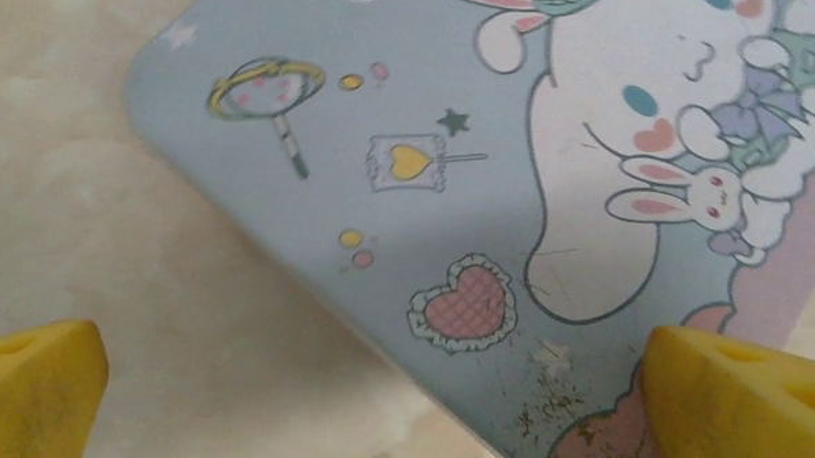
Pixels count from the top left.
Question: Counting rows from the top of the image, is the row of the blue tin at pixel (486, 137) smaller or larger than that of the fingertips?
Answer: smaller

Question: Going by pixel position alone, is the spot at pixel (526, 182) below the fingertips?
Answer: no

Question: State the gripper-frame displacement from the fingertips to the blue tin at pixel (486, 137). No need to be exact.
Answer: right by 2 cm, then up by 3 cm, then forward by 3 cm

